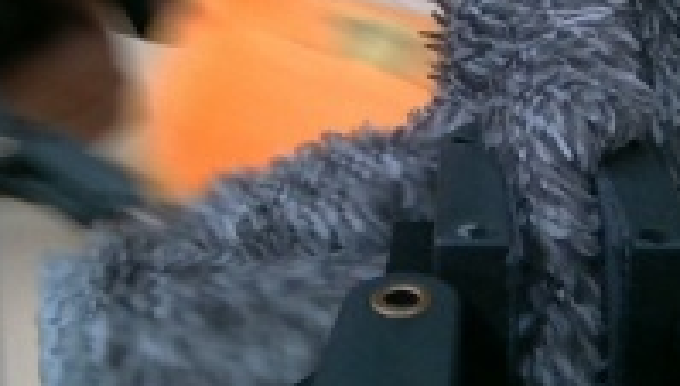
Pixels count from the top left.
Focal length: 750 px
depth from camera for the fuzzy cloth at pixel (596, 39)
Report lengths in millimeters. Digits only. 87
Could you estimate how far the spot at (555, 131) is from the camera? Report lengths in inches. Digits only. 3.3
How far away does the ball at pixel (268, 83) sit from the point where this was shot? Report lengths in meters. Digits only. 0.139
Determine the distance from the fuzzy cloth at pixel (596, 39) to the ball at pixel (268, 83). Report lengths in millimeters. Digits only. 69
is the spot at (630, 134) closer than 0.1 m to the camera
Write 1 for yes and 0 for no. 1
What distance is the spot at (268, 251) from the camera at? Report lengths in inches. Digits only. 3.8
